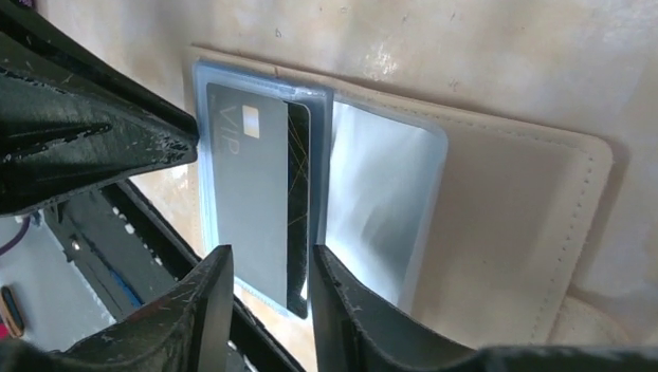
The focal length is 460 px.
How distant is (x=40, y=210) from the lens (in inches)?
16.49

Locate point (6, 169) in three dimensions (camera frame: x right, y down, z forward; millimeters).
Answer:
(-121, -6, 160)

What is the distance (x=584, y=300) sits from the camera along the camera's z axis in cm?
11.9

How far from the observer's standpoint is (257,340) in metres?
0.241

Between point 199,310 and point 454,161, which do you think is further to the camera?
point 454,161

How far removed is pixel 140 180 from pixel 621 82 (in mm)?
236

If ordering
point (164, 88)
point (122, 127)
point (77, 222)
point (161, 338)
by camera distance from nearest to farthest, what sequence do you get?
point (161, 338) < point (122, 127) < point (164, 88) < point (77, 222)

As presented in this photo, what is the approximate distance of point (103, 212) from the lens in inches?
12.37

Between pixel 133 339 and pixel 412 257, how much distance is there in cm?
9.0

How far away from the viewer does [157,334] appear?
75mm

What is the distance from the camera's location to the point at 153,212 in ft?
0.903

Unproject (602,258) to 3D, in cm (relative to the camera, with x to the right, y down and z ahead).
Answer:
(6.4, 1.7, 11.3)

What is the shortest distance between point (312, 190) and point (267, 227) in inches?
1.27

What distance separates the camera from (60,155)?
0.164 m

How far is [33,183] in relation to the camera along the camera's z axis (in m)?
0.167

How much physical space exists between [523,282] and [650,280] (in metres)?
0.027

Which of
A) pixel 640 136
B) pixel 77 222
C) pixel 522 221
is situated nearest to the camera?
pixel 640 136

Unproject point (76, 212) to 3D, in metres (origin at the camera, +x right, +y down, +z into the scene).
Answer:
(-0.202, 0.022, 0.346)

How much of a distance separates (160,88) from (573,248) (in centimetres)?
18.4

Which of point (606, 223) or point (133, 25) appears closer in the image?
point (606, 223)

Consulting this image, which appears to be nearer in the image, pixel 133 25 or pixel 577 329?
pixel 577 329

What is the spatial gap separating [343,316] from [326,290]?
17mm

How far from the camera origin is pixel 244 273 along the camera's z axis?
19.7 cm
